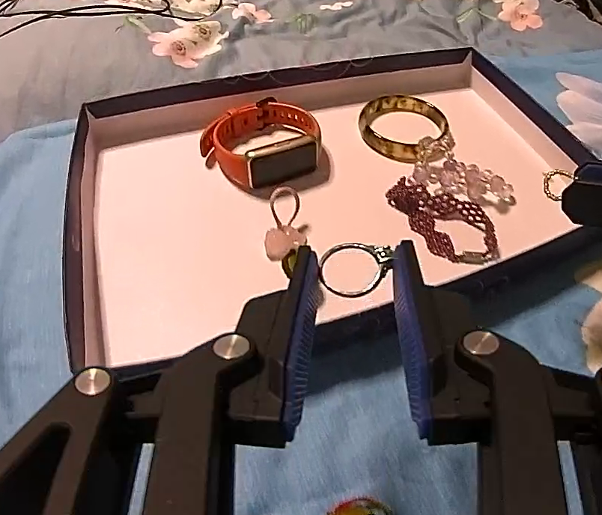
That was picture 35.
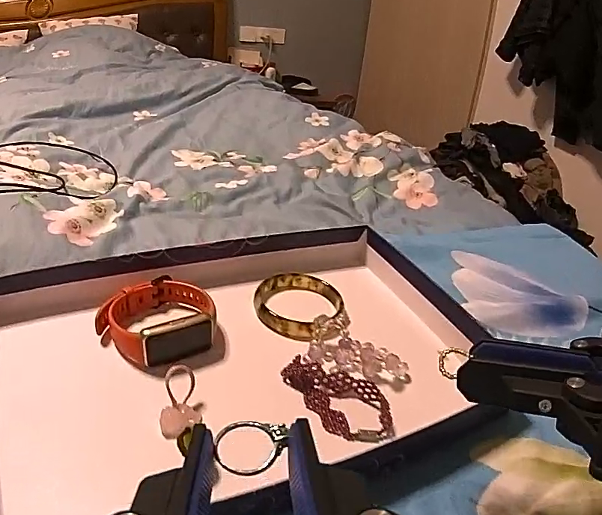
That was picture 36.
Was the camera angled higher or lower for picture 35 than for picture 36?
lower
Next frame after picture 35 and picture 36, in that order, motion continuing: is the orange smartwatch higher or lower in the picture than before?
lower
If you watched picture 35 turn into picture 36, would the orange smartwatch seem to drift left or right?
left
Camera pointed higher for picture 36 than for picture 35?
yes
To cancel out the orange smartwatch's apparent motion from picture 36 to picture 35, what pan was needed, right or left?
right
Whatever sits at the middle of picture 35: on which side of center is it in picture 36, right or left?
left
